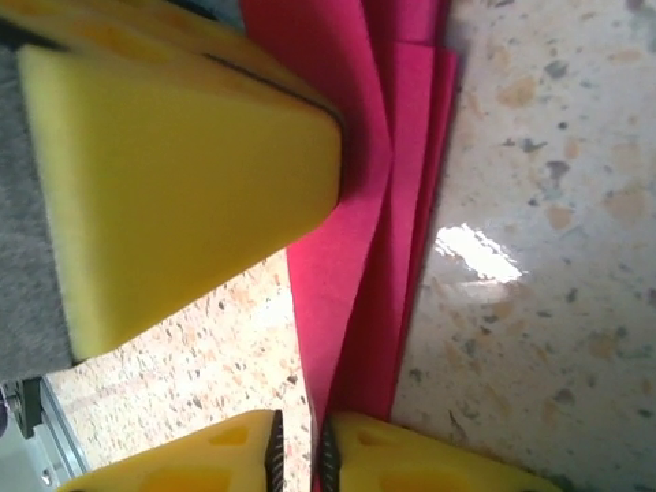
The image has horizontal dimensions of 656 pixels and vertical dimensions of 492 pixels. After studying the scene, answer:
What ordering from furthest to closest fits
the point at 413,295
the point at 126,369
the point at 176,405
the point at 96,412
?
the point at 96,412
the point at 126,369
the point at 176,405
the point at 413,295

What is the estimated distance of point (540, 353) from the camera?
0.07 meters

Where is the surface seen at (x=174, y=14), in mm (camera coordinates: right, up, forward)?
(-24, 36, 82)

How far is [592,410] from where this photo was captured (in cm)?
6.3

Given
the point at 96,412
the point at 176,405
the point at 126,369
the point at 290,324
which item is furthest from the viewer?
the point at 96,412

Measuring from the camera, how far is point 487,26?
6.2 centimetres

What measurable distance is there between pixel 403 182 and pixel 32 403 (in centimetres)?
32.5

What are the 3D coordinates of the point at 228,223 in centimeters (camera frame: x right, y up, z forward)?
(-1.2, 0.3, 6.4)

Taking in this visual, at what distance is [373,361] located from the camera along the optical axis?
8.4cm

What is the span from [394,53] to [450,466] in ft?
0.18

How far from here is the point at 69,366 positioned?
0.06 metres

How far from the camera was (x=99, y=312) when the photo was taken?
5.8 centimetres

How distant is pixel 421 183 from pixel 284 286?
4.0cm

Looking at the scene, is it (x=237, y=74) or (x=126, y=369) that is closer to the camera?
(x=237, y=74)

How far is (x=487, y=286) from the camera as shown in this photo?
7.0 cm

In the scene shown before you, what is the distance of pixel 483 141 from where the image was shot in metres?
0.07

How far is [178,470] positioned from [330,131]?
0.160ft

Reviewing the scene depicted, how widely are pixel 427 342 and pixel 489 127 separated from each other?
0.03 meters

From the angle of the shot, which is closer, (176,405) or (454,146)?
(454,146)

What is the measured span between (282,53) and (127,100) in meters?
0.04

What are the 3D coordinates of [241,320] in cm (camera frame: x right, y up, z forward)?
(-1.9, -1.6, 11.7)

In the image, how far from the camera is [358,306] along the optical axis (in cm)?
8.3
